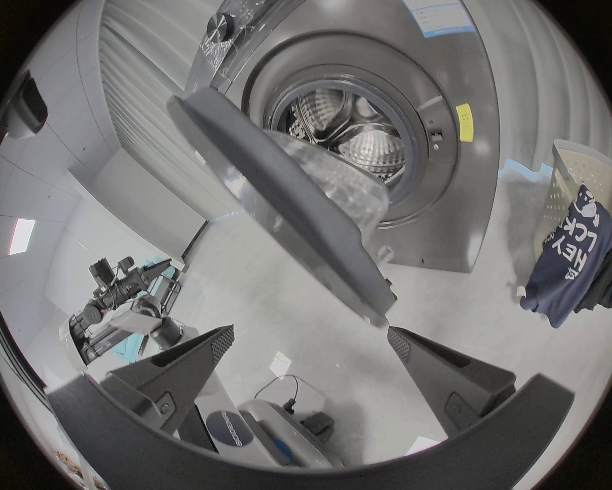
<question>camera distance: the point at [351, 95] less than the point at [241, 214]?</question>
<answer>Yes</answer>
<question>What's the depth to the point at [183, 317]?</question>
<answer>Approximately 1.61 m</answer>
<question>does the point at [159, 219] sit further than 2 m away from the lens</question>
<answer>Yes</answer>
<question>What is the depth value of the point at [183, 195]?</question>
<answer>Approximately 2.75 m</answer>
<question>what is distance of the point at [264, 381] to the camera</question>
<answer>Approximately 0.61 m</answer>
<question>Tell me how far into the scene the point at [236, 389] sits, measured from the camera.</question>
<answer>Approximately 0.65 m</answer>
<question>Could you tell me how far apart the point at [183, 317] and the point at [236, 389] really are?</question>
<answer>Approximately 1.47 m</answer>
<question>Distance, the point at [241, 214] to the point at [159, 219]?</question>
<answer>Approximately 2.16 m</answer>
